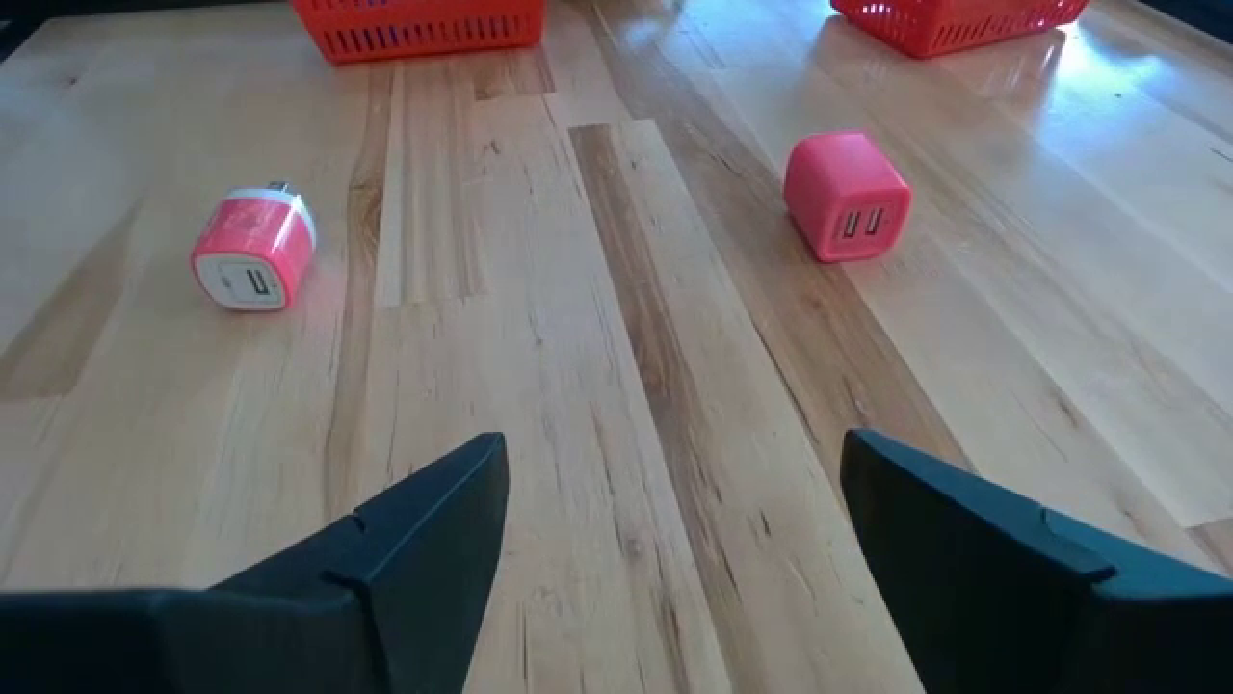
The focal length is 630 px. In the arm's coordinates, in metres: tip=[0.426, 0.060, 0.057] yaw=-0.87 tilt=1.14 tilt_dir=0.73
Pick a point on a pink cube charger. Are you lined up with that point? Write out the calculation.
Pink cube charger: pixel (844, 189)
Going straight down, the gripper lands at: (687, 605)
Error right in the image: about 0.063 m
Error up in the image: about 0.131 m
Image right, in the arm's axes = (cos(yaw), sin(yaw)) = (cos(-0.87), sin(-0.87)) = (0.645, -0.764)
Image up, in the arm's axes = (-sin(yaw), cos(yaw)) = (0.764, 0.645)
Move = error right * image right + error up * image up = 0.063 * (0.645, -0.764) + 0.131 * (0.764, 0.645) = (0.141, 0.036) m
Goal = tip + move = (0.426, 0.060) + (0.141, 0.036) = (0.567, 0.096) m
Length of the move = sqrt(0.141^2 + 0.036^2) = 0.146 m
Lined up (within 0.02 m)? 0.146 >= 0.02, so no
